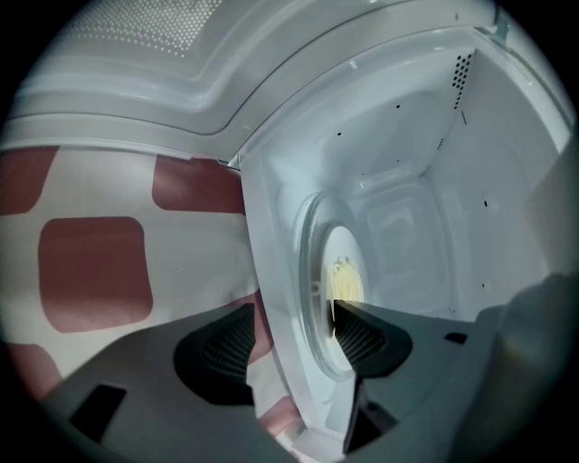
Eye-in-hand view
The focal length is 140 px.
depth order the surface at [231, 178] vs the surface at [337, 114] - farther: the surface at [231, 178]
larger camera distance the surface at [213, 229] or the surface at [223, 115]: the surface at [213, 229]
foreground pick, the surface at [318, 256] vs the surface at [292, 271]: the surface at [292, 271]
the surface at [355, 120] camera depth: 8 centimeters
